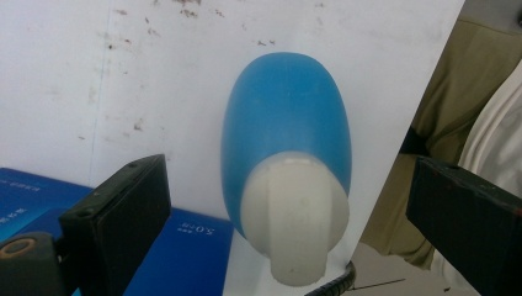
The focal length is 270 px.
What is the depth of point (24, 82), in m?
0.251
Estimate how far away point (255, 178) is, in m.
0.081
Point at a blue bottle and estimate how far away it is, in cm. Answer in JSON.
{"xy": [287, 152], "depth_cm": 8.6}
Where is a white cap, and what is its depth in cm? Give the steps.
Location: (294, 204)
Edges: (260, 164), (325, 257)
Span in pixels = √((325 - 260)² + (257 - 164)²) = 113 px
True span ≈ 3.2 cm
Distance from the camera = focal length × true span / span in pixels = 270 × 3.2 / 113 = 7.6 cm
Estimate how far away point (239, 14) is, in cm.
23.6
